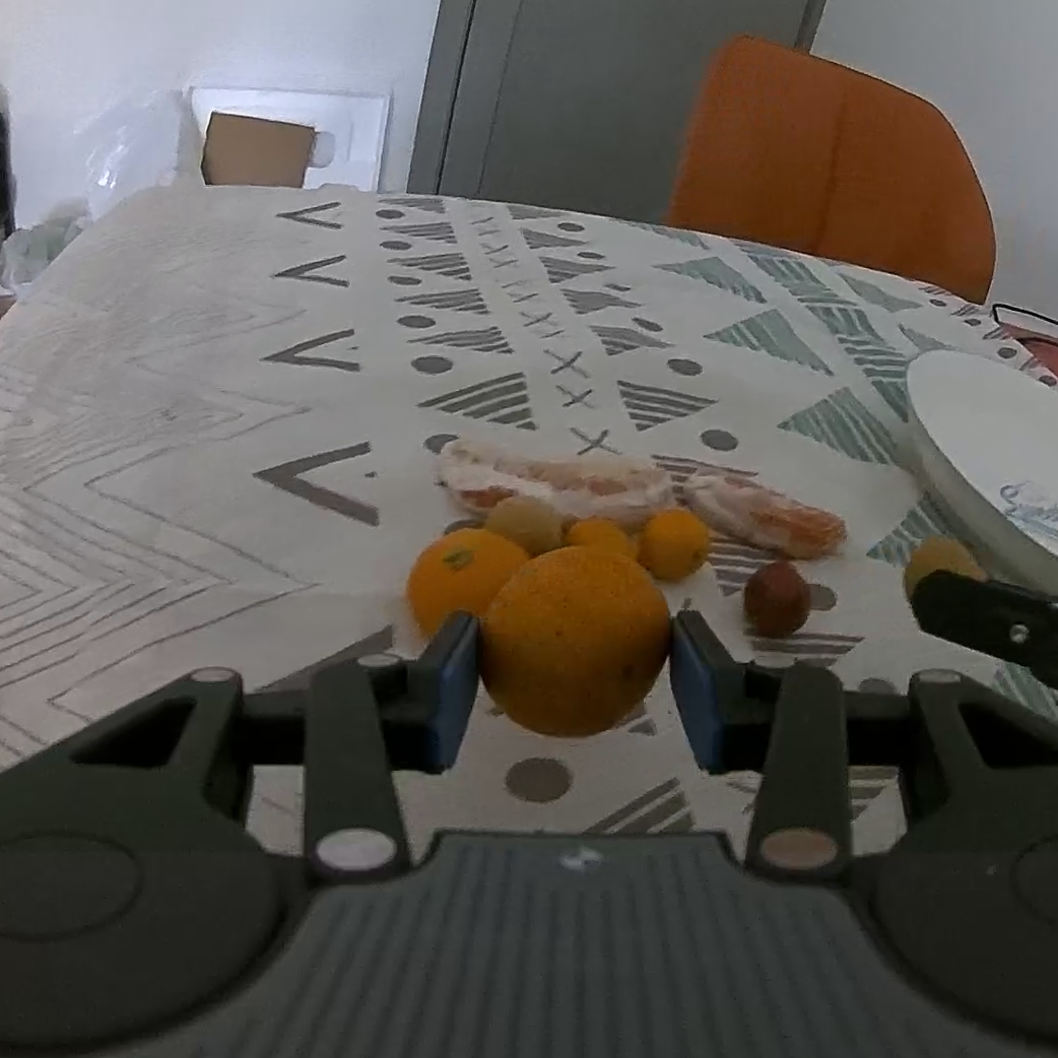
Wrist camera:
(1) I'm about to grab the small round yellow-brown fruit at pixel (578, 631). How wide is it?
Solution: About 3.8 cm.
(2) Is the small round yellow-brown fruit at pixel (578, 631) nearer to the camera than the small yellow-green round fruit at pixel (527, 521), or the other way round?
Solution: The small round yellow-brown fruit is closer.
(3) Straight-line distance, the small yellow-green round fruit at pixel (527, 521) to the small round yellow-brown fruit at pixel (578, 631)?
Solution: Around 10.9 cm.
